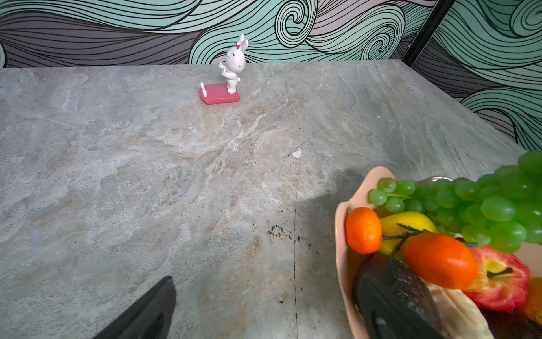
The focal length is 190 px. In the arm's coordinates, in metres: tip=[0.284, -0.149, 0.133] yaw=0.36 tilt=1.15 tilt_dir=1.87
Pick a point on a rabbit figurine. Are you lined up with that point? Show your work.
Rabbit figurine: at (231, 67)
Where the gripper would land if it went straight down: (248, 312)
Gap right in the image ≈ -0.052 m
Gap up in the image ≈ 0.339 m
Image right, in the arm's axes = (cos(yaw), sin(yaw)) = (cos(0.36), sin(0.36)) = (0.936, 0.352)
Image up, in the arm's axes = (-sin(yaw), cos(yaw)) = (-0.352, 0.936)
Move = gap right × image right + gap up × image up = -0.052 × (0.936, 0.352) + 0.339 × (-0.352, 0.936) = (-0.168, 0.299) m
Goal = tip + move = (0.284, -0.149) + (-0.168, 0.299) = (0.116, 0.150) m
Length of the move = √((-0.168)² + 0.299²) = 0.343 m
Lined up (within 0.02 m)? 0.343 ≥ 0.02, so no
